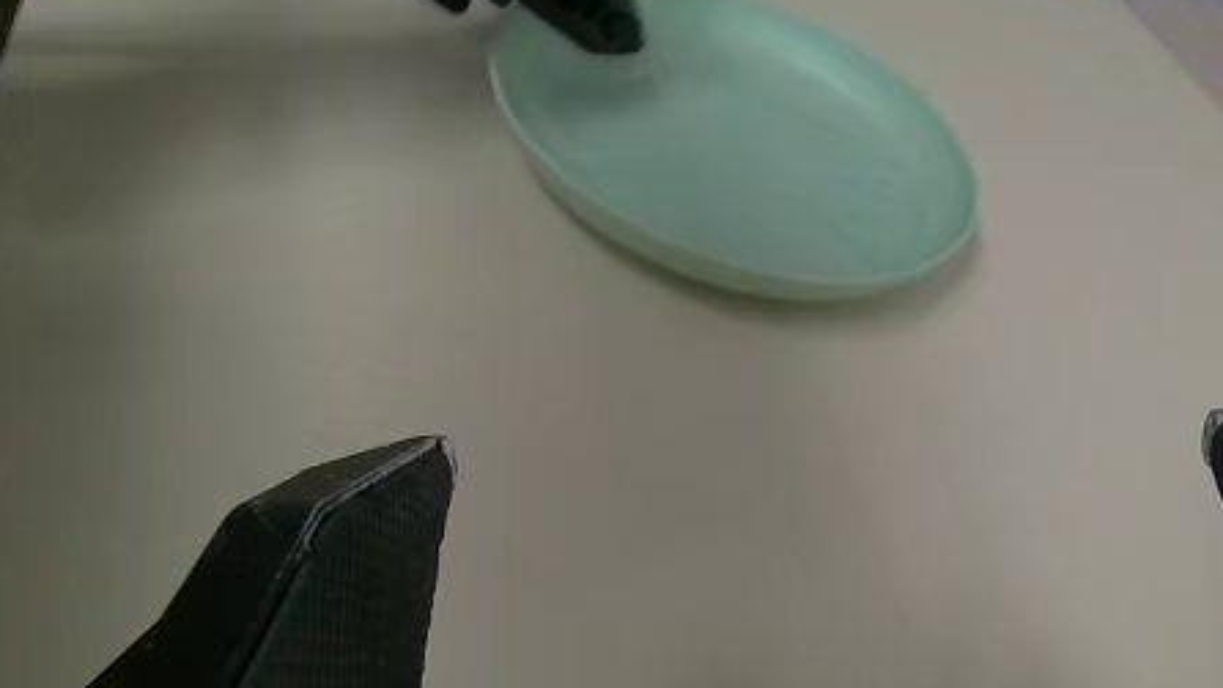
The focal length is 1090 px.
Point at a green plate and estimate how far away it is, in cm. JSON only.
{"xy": [749, 154], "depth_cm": 44.0}
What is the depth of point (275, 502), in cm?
7.7
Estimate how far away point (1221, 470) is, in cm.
9.9
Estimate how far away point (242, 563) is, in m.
0.070
